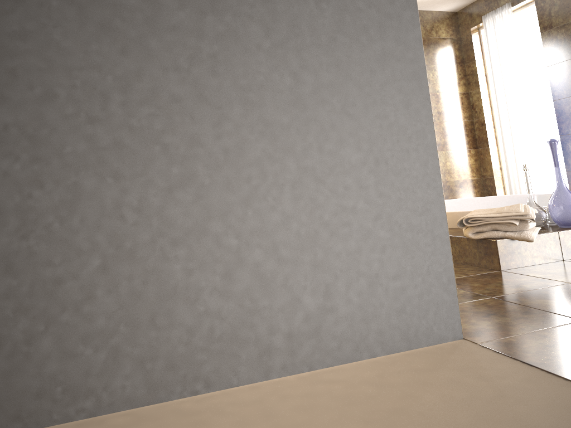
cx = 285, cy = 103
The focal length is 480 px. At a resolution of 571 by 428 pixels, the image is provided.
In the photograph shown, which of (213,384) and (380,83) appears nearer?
(213,384)

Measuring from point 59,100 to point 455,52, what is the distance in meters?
5.78

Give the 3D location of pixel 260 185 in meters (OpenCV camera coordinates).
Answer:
(-0.06, 0.19, 1.11)

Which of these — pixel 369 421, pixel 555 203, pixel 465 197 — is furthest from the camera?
pixel 465 197

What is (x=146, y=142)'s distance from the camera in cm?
105

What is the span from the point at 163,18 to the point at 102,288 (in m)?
0.59

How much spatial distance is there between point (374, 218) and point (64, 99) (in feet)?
2.49

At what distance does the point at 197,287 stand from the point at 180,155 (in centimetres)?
28

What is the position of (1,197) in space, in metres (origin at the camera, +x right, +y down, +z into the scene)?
(-0.55, 0.18, 0.94)

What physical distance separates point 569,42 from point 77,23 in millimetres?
4873

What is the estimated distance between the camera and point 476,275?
193 cm

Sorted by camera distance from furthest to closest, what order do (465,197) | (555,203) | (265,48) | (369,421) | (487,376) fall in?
(465,197), (555,203), (265,48), (487,376), (369,421)

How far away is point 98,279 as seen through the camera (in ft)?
3.17

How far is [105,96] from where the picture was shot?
104 centimetres

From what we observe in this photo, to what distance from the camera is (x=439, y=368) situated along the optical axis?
102 centimetres

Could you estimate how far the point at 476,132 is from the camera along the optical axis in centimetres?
595

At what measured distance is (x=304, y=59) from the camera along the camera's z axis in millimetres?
1204

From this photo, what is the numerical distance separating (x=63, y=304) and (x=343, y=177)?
653 mm

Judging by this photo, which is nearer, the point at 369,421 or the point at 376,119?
the point at 369,421

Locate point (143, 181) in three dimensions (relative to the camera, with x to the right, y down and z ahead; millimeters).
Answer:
(-304, 167, 1029)

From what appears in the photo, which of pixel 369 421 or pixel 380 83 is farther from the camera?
pixel 380 83

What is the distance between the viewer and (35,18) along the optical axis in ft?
3.37

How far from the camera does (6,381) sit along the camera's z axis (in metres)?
0.89
